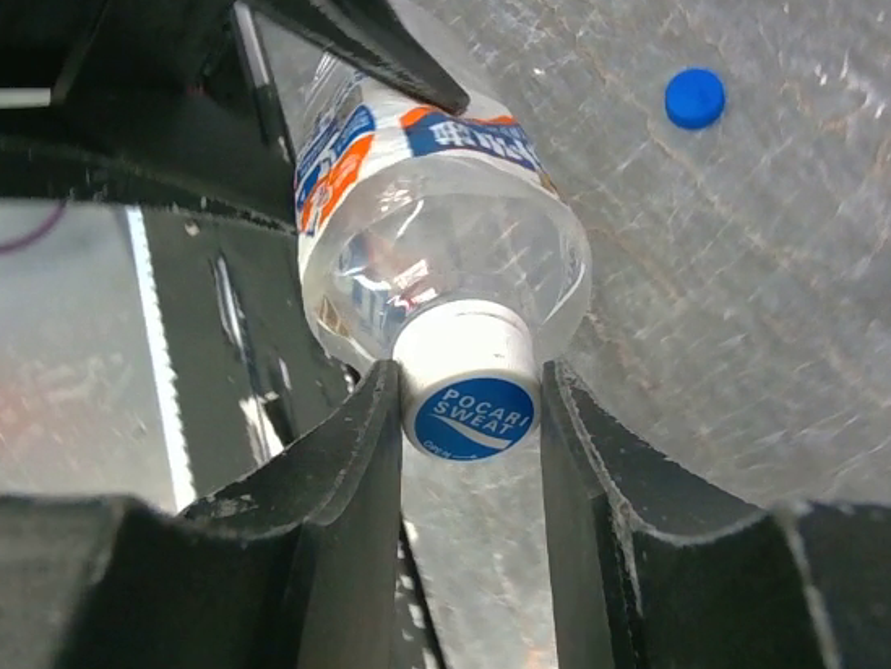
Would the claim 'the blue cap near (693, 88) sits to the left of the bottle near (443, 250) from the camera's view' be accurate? No
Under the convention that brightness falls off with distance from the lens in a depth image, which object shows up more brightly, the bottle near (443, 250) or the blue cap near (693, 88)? The bottle
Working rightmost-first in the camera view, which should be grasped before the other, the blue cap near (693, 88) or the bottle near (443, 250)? The blue cap
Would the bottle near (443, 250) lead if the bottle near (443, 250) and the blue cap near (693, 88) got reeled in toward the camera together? Yes
